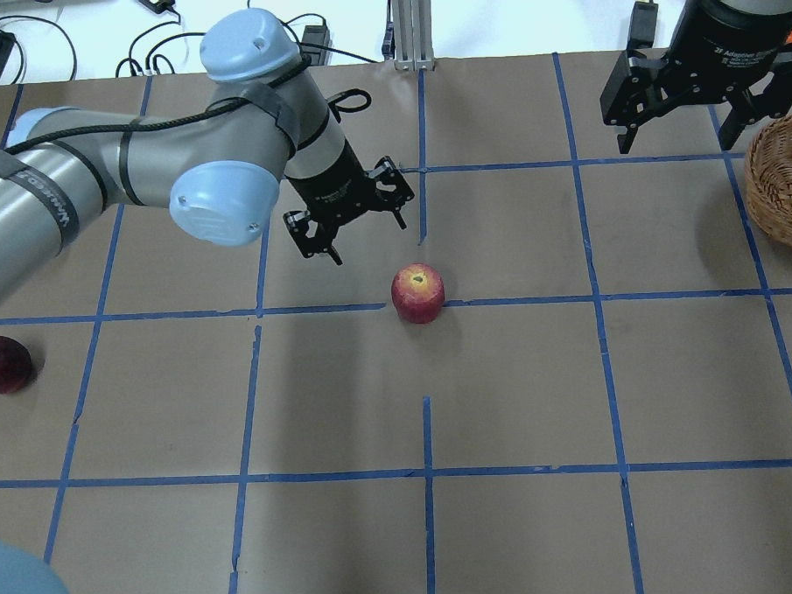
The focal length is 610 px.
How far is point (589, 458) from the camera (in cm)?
78.1
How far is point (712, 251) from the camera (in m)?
0.896
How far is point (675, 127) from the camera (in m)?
0.987
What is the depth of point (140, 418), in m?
0.836
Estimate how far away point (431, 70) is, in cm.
105.2
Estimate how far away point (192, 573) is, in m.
0.750
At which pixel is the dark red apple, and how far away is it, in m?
(0, 365), 0.808 m
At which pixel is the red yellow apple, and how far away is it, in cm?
(417, 289), 83.1 cm
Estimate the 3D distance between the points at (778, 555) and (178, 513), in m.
0.735
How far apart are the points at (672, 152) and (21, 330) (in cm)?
102.9
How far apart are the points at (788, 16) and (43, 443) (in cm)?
93.9
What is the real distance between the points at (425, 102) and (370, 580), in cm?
74.7
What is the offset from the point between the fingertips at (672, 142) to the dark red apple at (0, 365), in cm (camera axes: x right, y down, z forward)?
-78.5, 22.7, 24.2
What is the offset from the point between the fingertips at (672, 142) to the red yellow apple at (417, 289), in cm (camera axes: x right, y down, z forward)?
-23.3, 12.5, 26.4
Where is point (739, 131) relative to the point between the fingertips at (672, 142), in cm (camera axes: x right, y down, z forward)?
4.5, 0.0, -3.2
